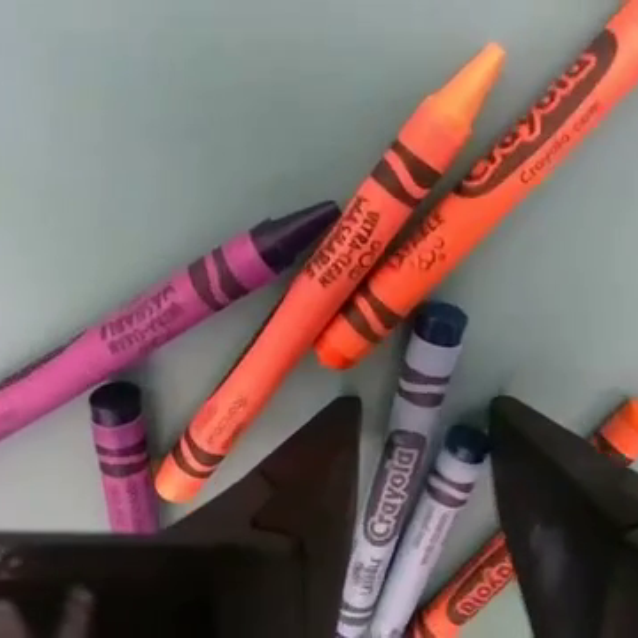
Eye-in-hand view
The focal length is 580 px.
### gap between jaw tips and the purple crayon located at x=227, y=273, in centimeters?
4.6 cm

